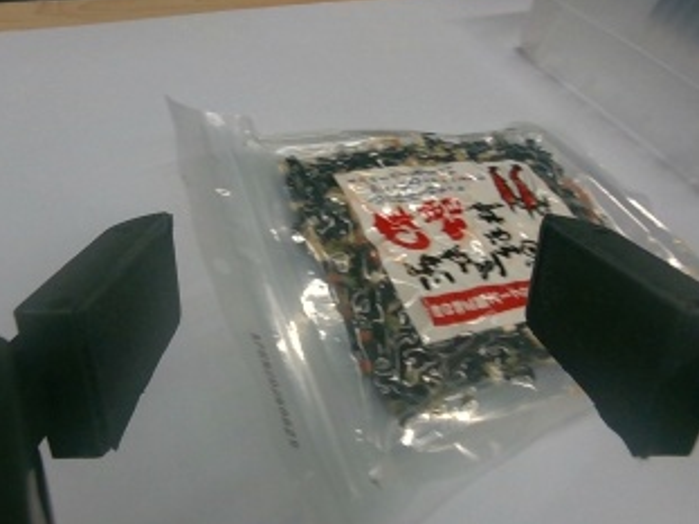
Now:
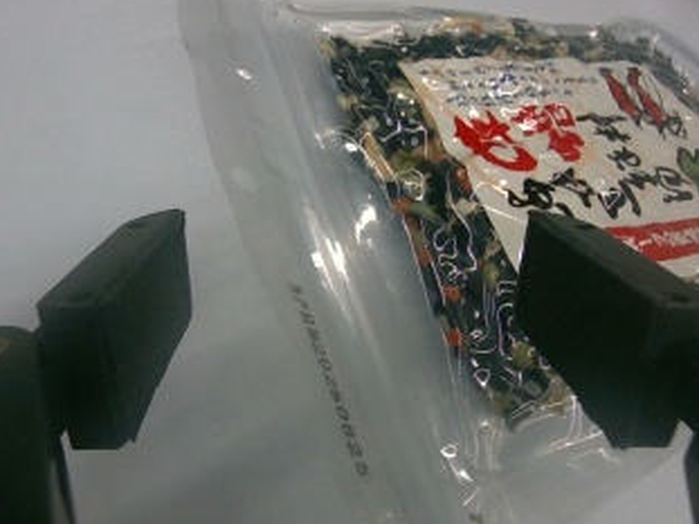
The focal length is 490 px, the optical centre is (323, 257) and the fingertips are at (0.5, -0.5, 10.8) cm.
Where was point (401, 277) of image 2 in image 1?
[329, 327]
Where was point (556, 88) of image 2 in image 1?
[451, 186]
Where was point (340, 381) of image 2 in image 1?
[283, 393]
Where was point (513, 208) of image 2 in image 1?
[410, 276]
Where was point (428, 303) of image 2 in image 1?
[348, 344]
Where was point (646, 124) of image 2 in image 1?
[519, 208]
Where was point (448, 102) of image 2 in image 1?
[369, 201]
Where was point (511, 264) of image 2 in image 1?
[407, 315]
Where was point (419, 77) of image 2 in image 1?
[348, 184]
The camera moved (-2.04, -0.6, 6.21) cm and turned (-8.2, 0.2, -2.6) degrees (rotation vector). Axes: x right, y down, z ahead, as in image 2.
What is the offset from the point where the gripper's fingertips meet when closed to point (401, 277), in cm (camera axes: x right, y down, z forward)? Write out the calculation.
In image 1: (329, 327)
Lens distortion: small
Without the rotation = (329, 327) rotated by (8.2, -0.2, 2.6) degrees = (326, 257)
Parallax in x = 326 − 401 = -75 px
Pixels from centre = 326 − 323 = 3 px
Depth = (focal length × move right − pixels from centre × move ahead) / parallax = (490 × (-2.04) − 3 × 6.21) / (-75) = (-999.6 − 18.63) / (-75) = -1018.23 / (-75) = 13.6 cm
Right of the camera = (x − centre x) × depth / focal length = (401 − 323) × 13.6 / 490 = 2.2 cm
Down from the camera = (y − centre y) × depth / focal length = (277 − 257) × 13.6 / 490 = 0.6 cm
Offset = (right, down, depth) − fingertips = (2.2, 0.6, 13.6) − (0.5, -0.5, 10.8) = (1.7, 1.1, 2.8) cm
Between the fingers? no
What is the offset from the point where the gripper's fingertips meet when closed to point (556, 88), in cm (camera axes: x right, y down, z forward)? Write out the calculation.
In image 1: (451, 186)
Lens distortion: small
Without the rotation = (451, 186) rotated by (8.2, -0.2, 2.6) degrees = (458, 119)
Parallax in x = 458 − 556 = -98 px
Pixels from centre = 458 − 323 = 135 px
Depth = (focal length × move right − pixels from centre × move ahead) / parallax = (490 × (-2.04) − 135 × 6.21) / (-98) = (-999.6 − 838.35) / (-98) = -1837.95 / (-98) = 18.8 cm
Right of the camera = (x − centre x) × depth / focal length = (556 − 323) × 18.8 / 490 = 8.9 cm
Down from the camera = (y − centre y) × depth / focal length = (88 − 257) × 18.8 / 490 = -6.5 cm
Offset = (right, down, depth) − fingertips = (8.9, -6.5, 18.8) − (0.5, -0.5, 10.8) = (8.4, -6.0, 8.0) cm
Between the fingers? no
